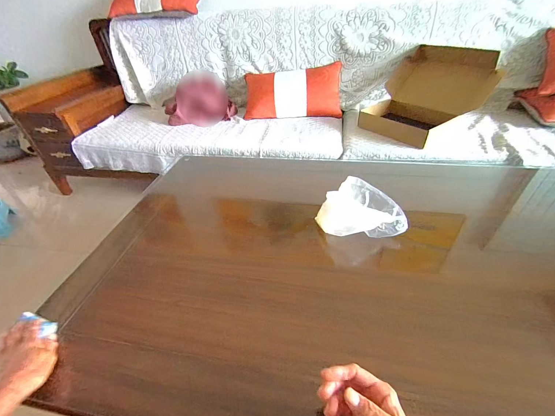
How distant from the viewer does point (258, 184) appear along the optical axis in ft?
3.054

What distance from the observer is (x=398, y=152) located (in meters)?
1.152

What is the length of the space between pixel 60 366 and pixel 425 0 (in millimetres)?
1898

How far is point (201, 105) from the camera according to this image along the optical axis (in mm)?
1474

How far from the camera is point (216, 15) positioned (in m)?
1.491

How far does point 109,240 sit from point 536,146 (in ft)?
5.380

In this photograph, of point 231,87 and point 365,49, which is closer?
point 365,49

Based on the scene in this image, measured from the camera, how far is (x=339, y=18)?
139.5 cm

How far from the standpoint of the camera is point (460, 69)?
1.273m

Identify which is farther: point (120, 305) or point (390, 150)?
point (390, 150)

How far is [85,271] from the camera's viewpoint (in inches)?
22.08

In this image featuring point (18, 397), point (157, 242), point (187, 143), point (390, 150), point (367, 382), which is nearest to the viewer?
point (367, 382)

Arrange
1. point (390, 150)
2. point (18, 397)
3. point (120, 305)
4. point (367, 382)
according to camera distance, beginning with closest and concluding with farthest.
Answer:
1. point (367, 382)
2. point (18, 397)
3. point (120, 305)
4. point (390, 150)

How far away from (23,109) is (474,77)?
2338 mm

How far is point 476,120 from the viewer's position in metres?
1.333

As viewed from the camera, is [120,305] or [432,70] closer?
[120,305]

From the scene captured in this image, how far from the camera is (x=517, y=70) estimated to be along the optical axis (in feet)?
4.344

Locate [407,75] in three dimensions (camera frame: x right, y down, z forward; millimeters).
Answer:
(742, -757, 1473)

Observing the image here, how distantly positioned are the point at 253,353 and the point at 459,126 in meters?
1.373

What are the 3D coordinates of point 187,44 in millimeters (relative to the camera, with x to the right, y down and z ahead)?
(-552, -1004, 1585)

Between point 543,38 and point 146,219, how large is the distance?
6.264 feet

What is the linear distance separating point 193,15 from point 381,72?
44.59 inches

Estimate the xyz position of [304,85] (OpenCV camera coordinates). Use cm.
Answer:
(15.5, -70.6, 149.2)
